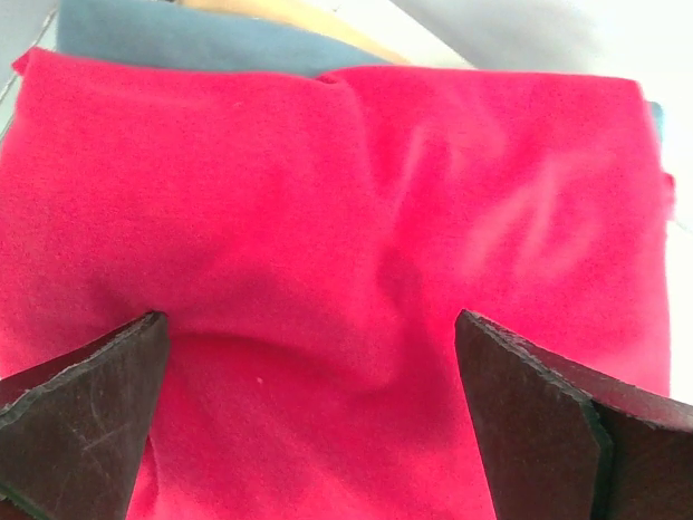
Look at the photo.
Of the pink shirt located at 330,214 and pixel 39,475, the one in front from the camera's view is pixel 39,475.
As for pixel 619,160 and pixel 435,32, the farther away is pixel 435,32.
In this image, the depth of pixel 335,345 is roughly 15.0 centimetres.
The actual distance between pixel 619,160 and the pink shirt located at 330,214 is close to 11.2 centimetres.
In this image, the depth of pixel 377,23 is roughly 25.6 centimetres.
